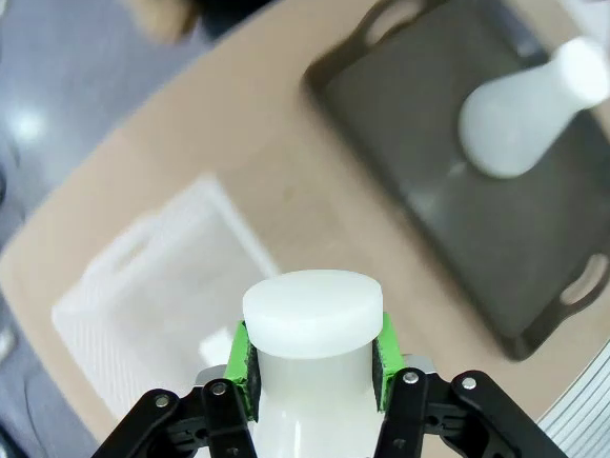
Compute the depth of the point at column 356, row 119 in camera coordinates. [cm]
I'd estimate 38.5 cm.
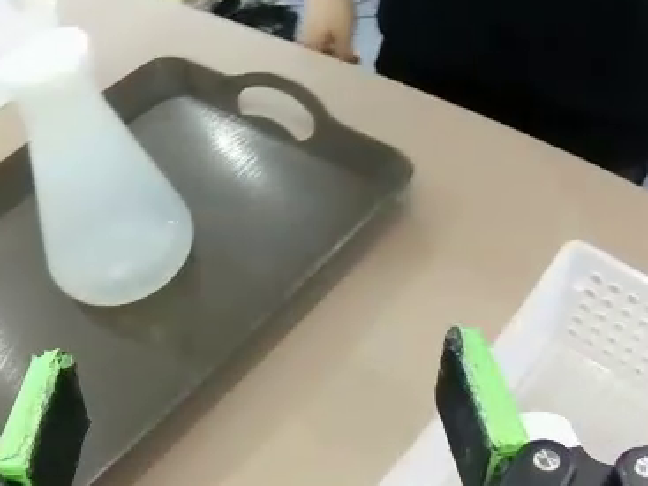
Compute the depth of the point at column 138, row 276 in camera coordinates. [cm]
I'd estimate 39.3 cm.
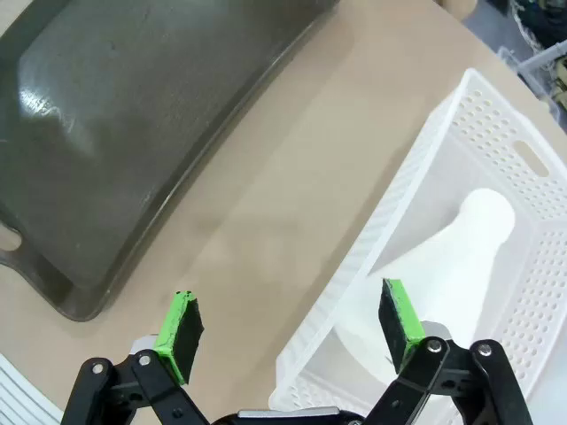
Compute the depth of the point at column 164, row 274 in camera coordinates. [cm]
I'd estimate 23.7 cm.
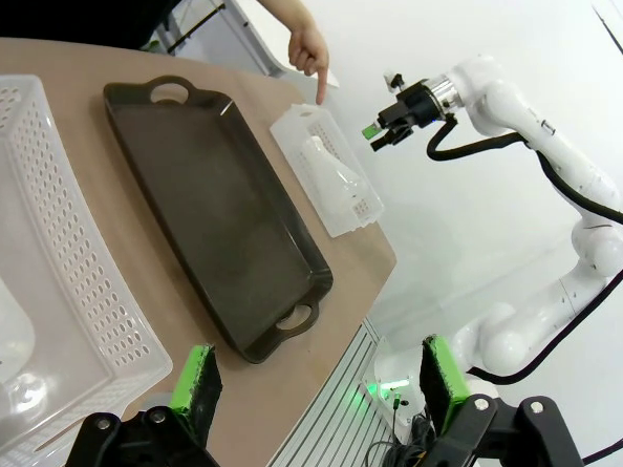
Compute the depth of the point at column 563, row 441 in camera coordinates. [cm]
I'd estimate 7.0 cm.
